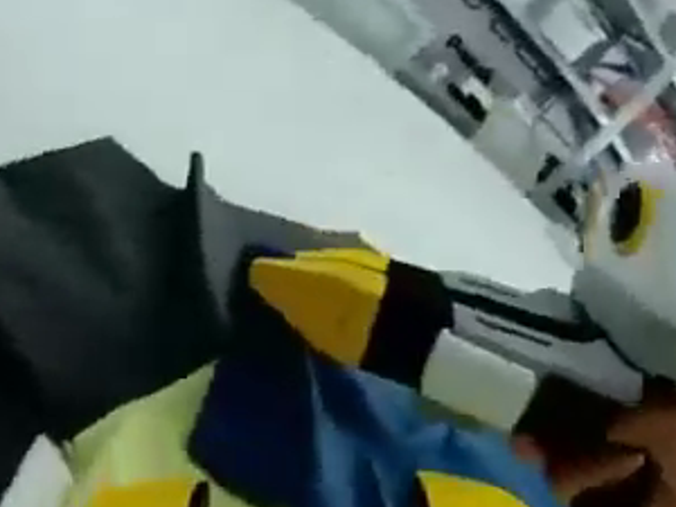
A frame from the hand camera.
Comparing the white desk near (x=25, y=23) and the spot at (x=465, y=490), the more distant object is the white desk near (x=25, y=23).
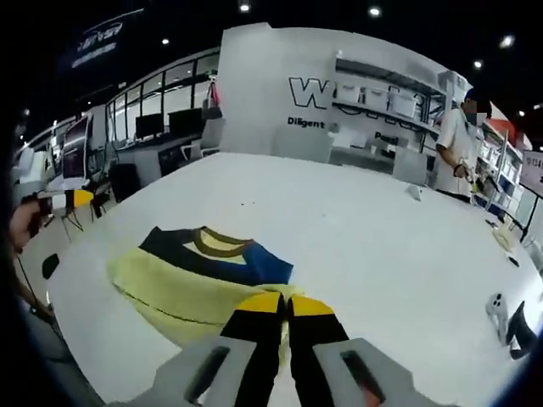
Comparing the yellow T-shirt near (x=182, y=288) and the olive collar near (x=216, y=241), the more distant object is the olive collar.
